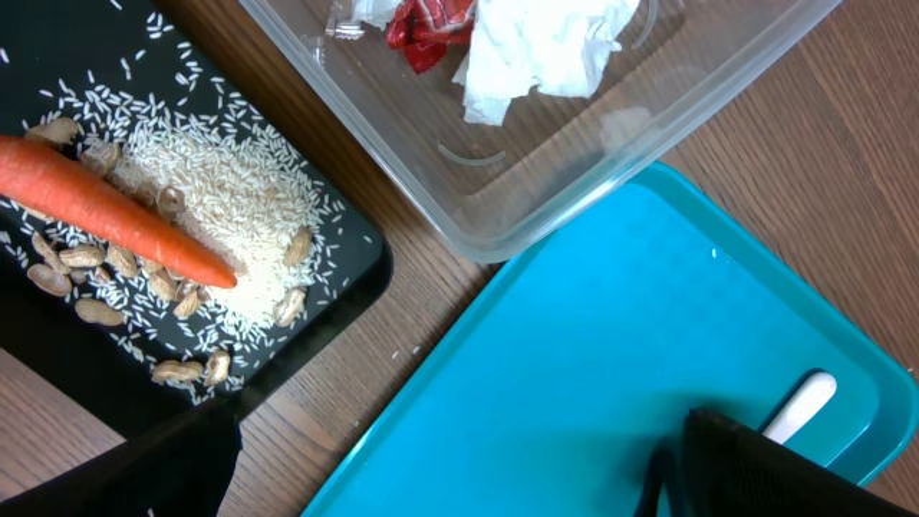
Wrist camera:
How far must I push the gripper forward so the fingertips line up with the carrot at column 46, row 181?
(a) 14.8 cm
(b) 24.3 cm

(a)

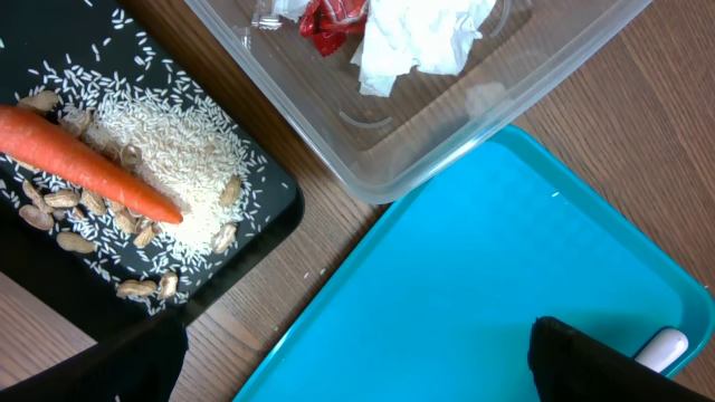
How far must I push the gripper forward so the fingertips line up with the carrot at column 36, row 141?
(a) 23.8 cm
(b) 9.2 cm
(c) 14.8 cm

(c)

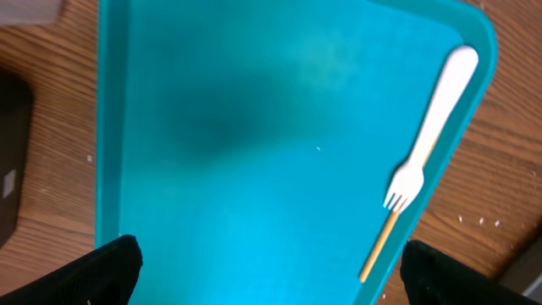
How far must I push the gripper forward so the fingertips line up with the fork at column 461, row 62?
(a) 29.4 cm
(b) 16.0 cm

(b)

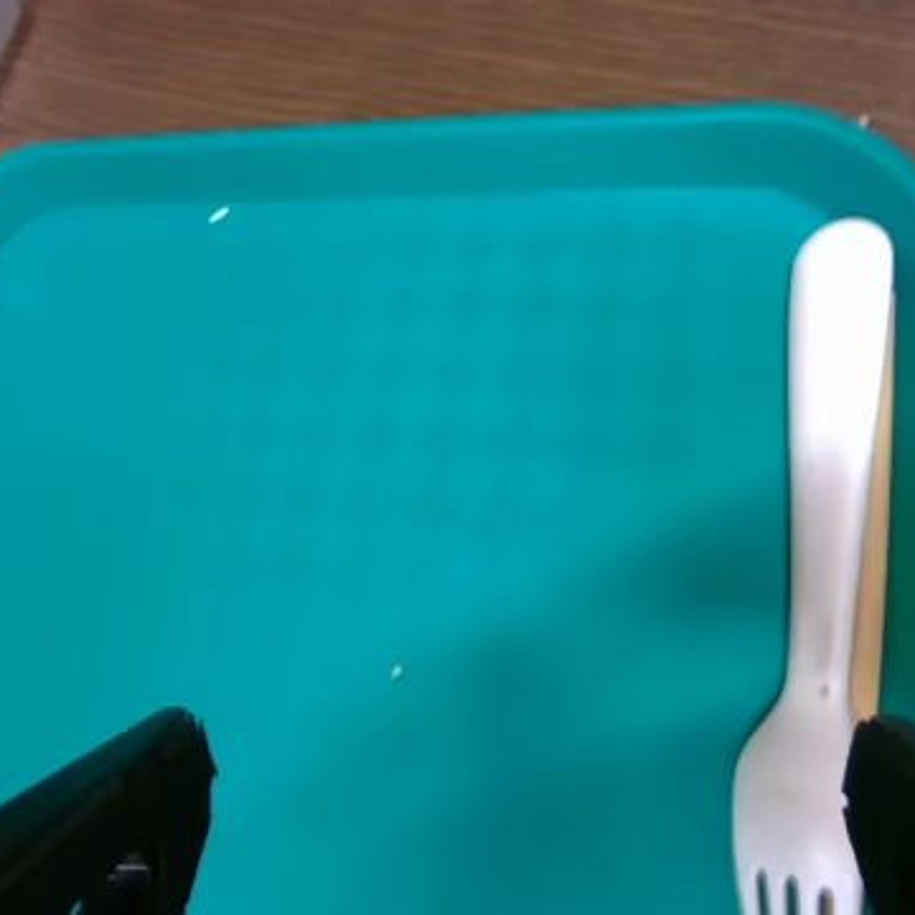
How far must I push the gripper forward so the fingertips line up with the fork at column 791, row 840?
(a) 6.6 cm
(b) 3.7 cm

(b)

